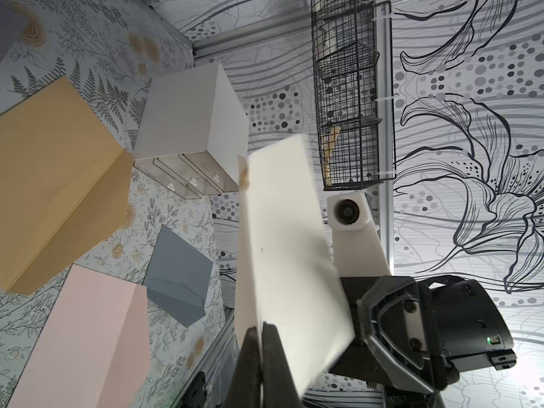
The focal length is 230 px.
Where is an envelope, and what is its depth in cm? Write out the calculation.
Location: (177, 275)
Endpoints: (157, 305), (198, 250)
Apparent size = √((198 − 157)² + (305 − 250)²) = 69 px
True size ≈ 15.2 cm
Distance from the camera = focal length × true size ÷ apparent size = 230 × 15.2 ÷ 69 = 50.7 cm
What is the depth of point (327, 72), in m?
0.551
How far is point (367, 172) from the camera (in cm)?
54.4
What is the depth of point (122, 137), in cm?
37.3
